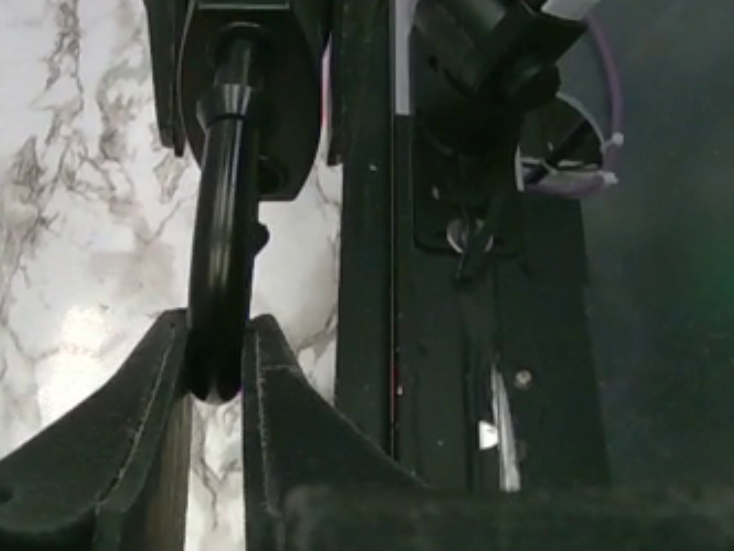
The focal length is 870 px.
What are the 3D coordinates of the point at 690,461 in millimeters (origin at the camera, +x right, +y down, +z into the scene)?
(186, 107, 534)

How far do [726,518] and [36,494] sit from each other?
2.31 inches

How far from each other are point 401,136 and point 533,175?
0.308ft

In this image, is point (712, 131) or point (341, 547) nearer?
point (341, 547)

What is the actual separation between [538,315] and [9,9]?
1.389 feet

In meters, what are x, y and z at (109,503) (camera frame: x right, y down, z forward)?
(-0.022, 0.019, 0.073)

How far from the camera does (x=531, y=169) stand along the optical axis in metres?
0.608

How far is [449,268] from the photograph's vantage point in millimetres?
562

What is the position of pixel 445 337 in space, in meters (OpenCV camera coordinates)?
(0.046, 0.037, 0.540)

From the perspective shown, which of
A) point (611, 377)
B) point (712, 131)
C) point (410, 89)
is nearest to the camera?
point (611, 377)

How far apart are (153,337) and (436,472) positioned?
0.388m

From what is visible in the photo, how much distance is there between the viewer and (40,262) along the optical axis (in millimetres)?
504

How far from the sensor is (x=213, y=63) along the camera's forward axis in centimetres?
14.4

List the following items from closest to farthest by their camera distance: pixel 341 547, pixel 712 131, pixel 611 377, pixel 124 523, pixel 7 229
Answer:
pixel 341 547 < pixel 124 523 < pixel 7 229 < pixel 611 377 < pixel 712 131

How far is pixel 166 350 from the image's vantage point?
124 millimetres

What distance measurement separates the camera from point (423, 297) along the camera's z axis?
55.0 centimetres

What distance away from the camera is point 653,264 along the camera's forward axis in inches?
23.51

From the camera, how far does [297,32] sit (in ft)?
0.462

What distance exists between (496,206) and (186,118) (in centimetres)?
44.1

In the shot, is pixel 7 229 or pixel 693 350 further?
pixel 693 350

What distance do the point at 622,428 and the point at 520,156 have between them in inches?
7.51

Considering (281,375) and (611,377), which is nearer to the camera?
(281,375)

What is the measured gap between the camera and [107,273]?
510 mm
